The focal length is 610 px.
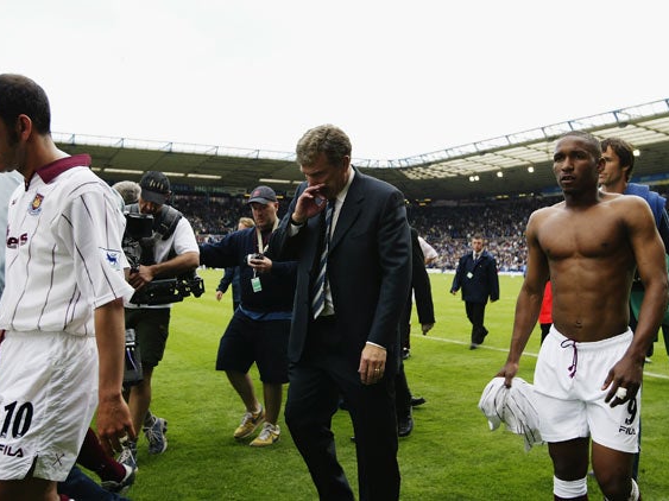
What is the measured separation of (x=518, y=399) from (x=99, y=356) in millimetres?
2070

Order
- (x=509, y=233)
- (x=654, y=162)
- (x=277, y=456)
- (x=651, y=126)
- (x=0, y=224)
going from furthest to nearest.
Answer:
(x=509, y=233) → (x=654, y=162) → (x=651, y=126) → (x=277, y=456) → (x=0, y=224)

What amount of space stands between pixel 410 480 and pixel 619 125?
3378 centimetres

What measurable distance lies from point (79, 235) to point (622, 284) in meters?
2.55

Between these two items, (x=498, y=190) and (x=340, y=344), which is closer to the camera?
(x=340, y=344)

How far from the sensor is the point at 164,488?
169 inches

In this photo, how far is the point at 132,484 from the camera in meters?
4.27

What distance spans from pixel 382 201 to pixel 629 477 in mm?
1787

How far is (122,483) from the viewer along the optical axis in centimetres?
391

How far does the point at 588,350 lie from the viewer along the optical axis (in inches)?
119

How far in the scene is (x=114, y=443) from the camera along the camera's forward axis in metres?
2.10

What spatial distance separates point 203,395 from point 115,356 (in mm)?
5377

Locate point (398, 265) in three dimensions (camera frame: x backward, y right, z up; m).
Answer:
(-3.12, 0.33, -0.08)

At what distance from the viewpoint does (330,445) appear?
3364 mm

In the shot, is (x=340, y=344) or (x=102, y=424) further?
(x=340, y=344)

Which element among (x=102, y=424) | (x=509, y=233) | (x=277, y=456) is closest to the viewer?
(x=102, y=424)

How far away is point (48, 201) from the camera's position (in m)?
2.23

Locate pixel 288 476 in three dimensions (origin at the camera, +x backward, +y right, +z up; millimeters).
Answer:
(-4518, -346, -1687)

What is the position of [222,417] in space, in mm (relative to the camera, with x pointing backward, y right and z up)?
(-6304, -1165, -1740)

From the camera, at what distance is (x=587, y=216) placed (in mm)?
3195

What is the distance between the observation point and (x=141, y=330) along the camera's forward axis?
4.82m

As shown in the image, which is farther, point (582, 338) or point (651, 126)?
point (651, 126)

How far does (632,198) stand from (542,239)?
0.49 metres
